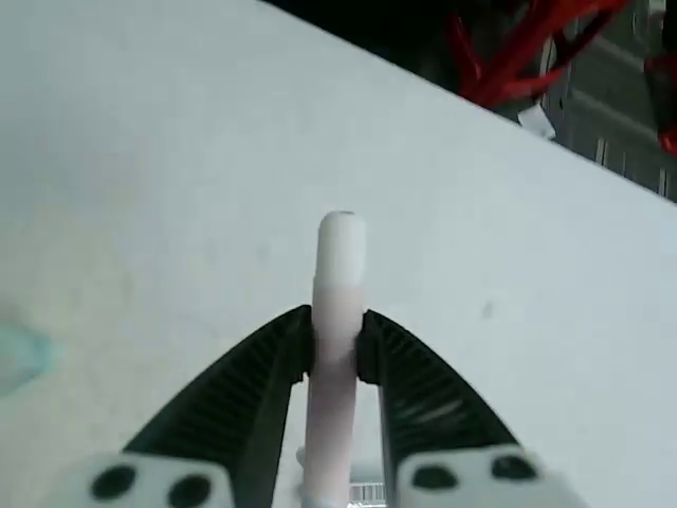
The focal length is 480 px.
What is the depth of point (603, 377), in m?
0.41
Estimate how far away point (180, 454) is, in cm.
8.1
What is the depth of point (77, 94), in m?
0.30
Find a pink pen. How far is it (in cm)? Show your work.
Location: (342, 242)
Edges: (315, 359), (355, 361)
Size in pixels = sqrt((355 - 315)^2 + (361 - 359)^2) = 40 px
Actual size: about 1.1 cm
Depth = focal length * actual size / size in pixels = 480 * 1.1 / 40 = 13.2 cm
